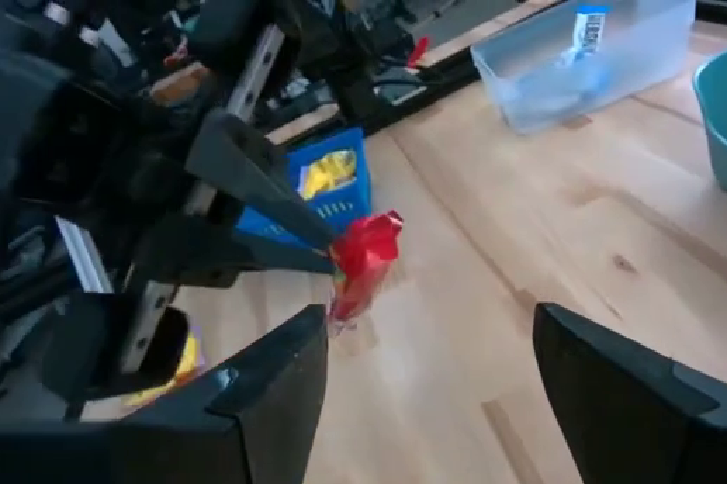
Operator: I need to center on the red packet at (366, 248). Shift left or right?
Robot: left
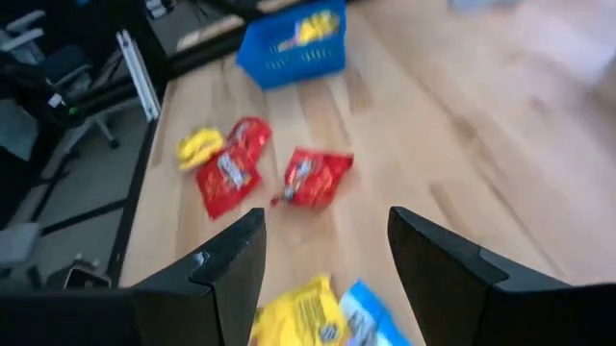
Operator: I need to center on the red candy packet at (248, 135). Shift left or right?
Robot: left
